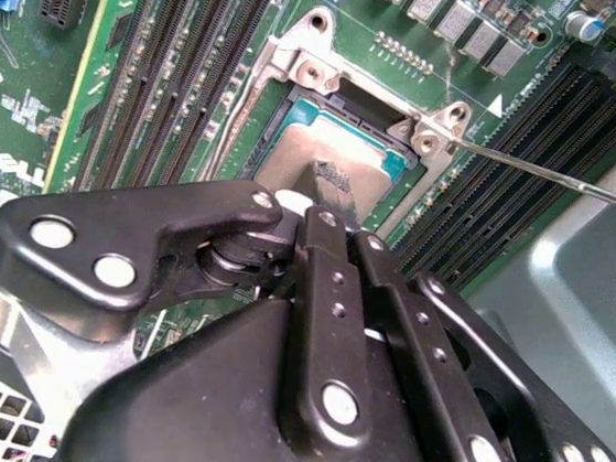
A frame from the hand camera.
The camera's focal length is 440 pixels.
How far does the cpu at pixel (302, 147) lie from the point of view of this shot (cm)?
approx. 14.5 cm
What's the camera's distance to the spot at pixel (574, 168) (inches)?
approx. 6.3 in
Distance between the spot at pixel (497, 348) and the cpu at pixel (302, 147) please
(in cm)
approx. 8.3 cm
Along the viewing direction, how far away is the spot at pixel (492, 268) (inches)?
approx. 7.5 in
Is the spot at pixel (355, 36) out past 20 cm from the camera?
no
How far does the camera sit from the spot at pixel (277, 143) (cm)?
approx. 14.5 cm
